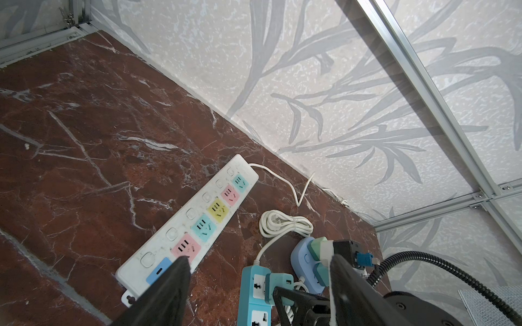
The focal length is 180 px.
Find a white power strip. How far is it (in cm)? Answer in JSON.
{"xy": [187, 235], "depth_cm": 29.4}
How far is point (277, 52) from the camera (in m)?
0.436
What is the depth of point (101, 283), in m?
0.234
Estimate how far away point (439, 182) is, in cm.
64.1
